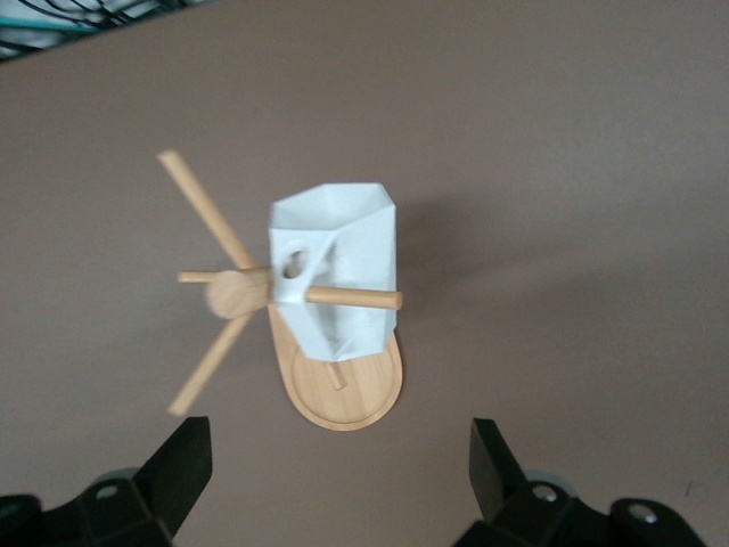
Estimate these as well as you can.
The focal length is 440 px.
<question>How far is the spot at pixel (x=146, y=71) from me, looking through this camera? Answer in a sentence.</question>
<answer>Looking through the camera, the spot at pixel (x=146, y=71) is about 51.4 centimetres away.</answer>
<question>Distance from camera to the spot at pixel (x=439, y=427): does it exceed 30 centimetres?</question>
<answer>Yep.</answer>
<question>Find the depth of the spot at pixel (x=221, y=84). Answer in a sentence.</question>
<answer>The range from the camera to the spot at pixel (x=221, y=84) is 51.1 centimetres.</answer>
<question>what is distance of the spot at pixel (x=32, y=280) to the camera
Answer in a sentence.</question>
<answer>The z-distance from the camera to the spot at pixel (x=32, y=280) is 53.3 centimetres.</answer>
<question>The spot at pixel (x=497, y=177) is less than 20 centimetres from camera, true?</question>
<answer>Nope.</answer>
